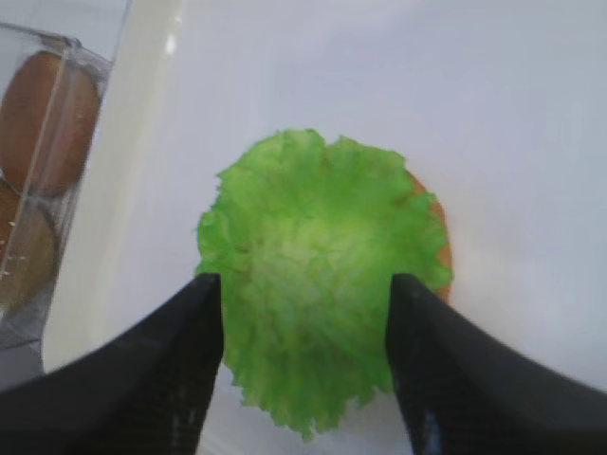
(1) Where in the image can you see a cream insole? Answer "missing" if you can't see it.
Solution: missing
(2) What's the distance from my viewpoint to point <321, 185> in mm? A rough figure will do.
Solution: 161
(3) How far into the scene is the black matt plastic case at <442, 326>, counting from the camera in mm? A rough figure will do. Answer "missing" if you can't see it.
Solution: missing
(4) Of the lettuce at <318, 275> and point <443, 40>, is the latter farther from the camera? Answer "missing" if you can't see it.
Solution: Yes.
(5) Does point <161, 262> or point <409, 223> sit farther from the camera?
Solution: point <161, 262>
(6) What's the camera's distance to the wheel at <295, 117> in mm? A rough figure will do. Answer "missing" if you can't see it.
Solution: missing
